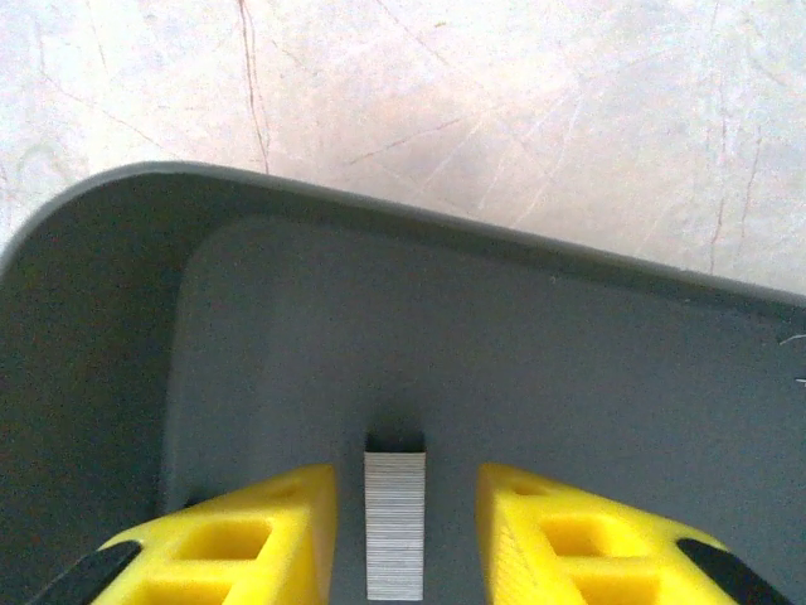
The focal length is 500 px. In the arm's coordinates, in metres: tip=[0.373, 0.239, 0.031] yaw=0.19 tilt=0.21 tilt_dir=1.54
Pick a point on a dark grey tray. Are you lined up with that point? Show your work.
Dark grey tray: at (253, 316)
Spot straight below the gripper: (403, 470)
Gap right in the image ≈ -0.030 m
Gap up in the image ≈ 0.030 m
Image right, in the arm's axes = (cos(yaw), sin(yaw)) = (cos(0.19), sin(0.19)) = (0.982, 0.189)
Image up, in the arm's axes = (-sin(yaw), cos(yaw)) = (-0.189, 0.982)
Move = gap right × image right + gap up × image up = -0.030 × (0.982, 0.189) + 0.030 × (-0.189, 0.982) = (-0.035, 0.024) m
Goal = tip + move = (0.373, 0.239) + (-0.035, 0.024) = (0.338, 0.263) m
Distance to move = √((-0.035)² + 0.024²) = 0.042 m
Lined up (within 0.02 m)? 0.042 ≥ 0.02, so no
